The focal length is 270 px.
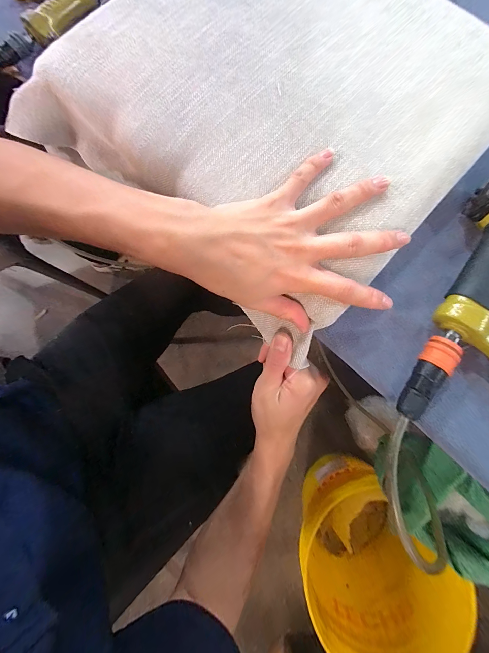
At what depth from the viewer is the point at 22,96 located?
0.945 ft

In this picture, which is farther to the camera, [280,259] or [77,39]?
[77,39]

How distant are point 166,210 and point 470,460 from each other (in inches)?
12.85

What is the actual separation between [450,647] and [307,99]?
3.074ft

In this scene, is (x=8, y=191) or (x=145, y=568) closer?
(x=8, y=191)

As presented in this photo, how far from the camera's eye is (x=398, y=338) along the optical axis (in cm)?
25.3

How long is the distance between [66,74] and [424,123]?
36.5cm

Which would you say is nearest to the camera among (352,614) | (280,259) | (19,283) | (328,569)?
(280,259)

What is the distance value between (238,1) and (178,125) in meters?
0.162

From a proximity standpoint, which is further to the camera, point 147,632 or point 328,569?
point 328,569

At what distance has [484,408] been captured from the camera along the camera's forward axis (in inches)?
9.29

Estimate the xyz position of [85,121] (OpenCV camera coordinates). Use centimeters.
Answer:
(-17.4, -23.2, 28.5)

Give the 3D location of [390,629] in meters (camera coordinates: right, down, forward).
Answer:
(0.321, 0.629, 0.643)

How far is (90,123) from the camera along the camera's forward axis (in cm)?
28.3

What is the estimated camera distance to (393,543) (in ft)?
2.663

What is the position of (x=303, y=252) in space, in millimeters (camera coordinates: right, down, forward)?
(51, -64, 209)

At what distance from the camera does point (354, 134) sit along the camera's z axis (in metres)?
0.222

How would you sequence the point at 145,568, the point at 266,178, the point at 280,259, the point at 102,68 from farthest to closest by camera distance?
the point at 145,568 > the point at 102,68 > the point at 266,178 > the point at 280,259

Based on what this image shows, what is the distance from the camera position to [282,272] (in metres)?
0.208

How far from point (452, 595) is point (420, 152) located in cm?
88.9

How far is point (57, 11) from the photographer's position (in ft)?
1.160

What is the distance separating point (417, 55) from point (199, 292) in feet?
1.588

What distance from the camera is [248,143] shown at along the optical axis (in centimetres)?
23.7
